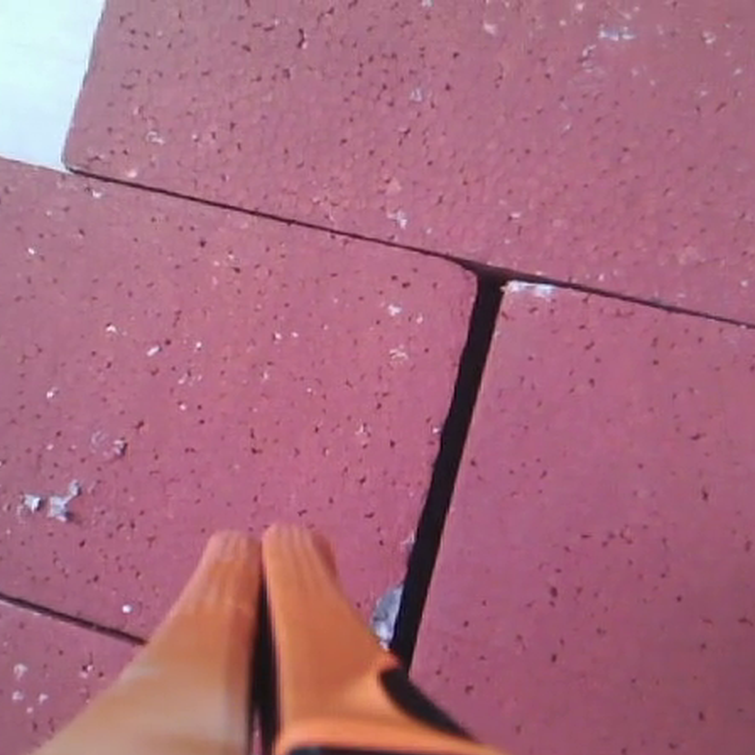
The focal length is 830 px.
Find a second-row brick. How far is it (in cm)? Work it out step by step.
Position in the image: (120, 355)
Opposite edges: (13, 594), (106, 189)
Span in pixels = √((106 − 13)² + (594 − 189)²) = 416 px
Real span ≈ 11.7 cm
Depth = focal length × real span / span in pixels = 830 × 11.7 / 416 = 23.3 cm
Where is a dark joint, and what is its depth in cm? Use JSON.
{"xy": [448, 448], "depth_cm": 21.7}
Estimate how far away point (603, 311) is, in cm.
21.0
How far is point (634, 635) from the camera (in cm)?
20.5
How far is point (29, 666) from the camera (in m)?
0.231
